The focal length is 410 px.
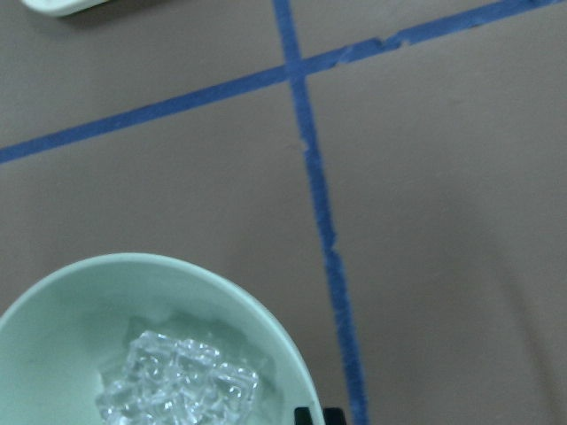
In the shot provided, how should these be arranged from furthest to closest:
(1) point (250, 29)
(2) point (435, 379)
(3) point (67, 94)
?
(3) point (67, 94), (1) point (250, 29), (2) point (435, 379)

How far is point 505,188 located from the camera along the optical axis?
0.687 ft

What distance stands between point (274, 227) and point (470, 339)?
117mm

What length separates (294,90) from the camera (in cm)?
23.6

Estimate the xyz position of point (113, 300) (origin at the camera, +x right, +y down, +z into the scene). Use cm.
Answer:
(-7.8, 4.1, 18.7)

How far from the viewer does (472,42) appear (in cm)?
21.8

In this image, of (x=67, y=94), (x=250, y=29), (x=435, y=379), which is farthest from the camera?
(x=67, y=94)

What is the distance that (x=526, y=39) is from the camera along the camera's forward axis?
21.3 centimetres

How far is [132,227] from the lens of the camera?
250 mm

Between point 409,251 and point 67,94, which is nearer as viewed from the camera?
point 409,251

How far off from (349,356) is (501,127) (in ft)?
0.47

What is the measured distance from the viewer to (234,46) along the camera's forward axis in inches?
9.67

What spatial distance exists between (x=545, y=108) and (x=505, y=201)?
52mm

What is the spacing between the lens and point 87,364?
193mm

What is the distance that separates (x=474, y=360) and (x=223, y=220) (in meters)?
0.15

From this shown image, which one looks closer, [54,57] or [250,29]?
[250,29]

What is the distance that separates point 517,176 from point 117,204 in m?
0.23

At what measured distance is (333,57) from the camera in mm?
233

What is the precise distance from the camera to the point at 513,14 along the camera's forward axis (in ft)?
0.70

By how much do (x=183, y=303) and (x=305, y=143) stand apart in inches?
4.25

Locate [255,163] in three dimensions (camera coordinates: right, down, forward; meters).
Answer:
(-0.017, -0.028, 0.237)

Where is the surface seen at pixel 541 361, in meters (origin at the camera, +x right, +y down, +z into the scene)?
(0.126, 0.074, 0.200)

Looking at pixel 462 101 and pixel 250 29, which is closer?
pixel 462 101
